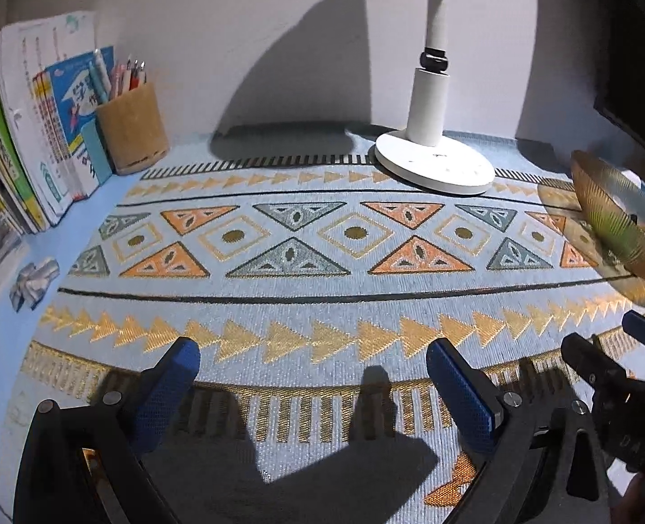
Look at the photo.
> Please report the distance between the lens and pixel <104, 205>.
267mm
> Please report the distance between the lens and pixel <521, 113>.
336mm
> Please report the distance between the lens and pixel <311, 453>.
110mm
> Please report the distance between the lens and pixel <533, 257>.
204mm
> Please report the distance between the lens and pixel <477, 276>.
190mm
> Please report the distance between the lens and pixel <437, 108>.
284mm
